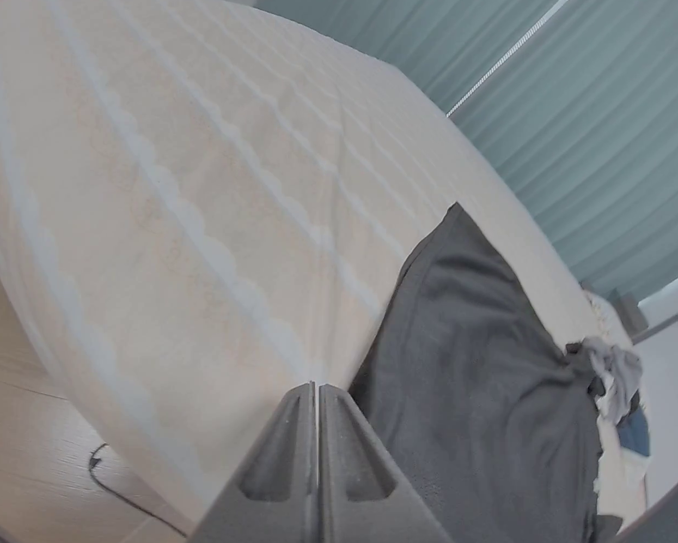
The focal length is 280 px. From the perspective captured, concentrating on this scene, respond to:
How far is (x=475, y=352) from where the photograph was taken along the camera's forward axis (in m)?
0.241

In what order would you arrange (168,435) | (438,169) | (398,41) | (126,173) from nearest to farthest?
(168,435)
(126,173)
(438,169)
(398,41)

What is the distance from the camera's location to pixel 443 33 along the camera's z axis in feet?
3.892

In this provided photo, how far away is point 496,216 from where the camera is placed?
0.610 metres

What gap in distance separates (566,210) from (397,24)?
143.7 centimetres

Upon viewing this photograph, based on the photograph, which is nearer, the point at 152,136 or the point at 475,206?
the point at 152,136

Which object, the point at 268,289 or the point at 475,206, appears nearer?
the point at 268,289

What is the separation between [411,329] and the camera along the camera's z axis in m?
0.204

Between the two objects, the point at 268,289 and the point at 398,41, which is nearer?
the point at 268,289

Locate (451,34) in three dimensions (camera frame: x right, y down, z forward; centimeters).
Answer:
(64.4, -125.8, 117.0)

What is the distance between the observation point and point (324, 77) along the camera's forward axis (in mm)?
399

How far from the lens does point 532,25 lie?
0.960 metres

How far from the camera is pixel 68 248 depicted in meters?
0.097

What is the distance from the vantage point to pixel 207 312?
128 millimetres

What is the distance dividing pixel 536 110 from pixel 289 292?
170.8 centimetres

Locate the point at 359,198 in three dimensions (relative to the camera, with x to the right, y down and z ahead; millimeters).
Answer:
(20, -69, 261)

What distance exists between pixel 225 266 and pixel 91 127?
12.5cm

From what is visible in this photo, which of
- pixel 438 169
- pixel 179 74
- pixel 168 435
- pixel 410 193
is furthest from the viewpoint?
pixel 438 169

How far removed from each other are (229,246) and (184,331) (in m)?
0.055

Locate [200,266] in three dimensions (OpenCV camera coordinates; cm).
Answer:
(-7.1, -0.2, 13.5)

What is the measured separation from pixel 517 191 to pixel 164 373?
1796 mm

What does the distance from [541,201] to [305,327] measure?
5.752ft

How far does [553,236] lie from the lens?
1.441 metres
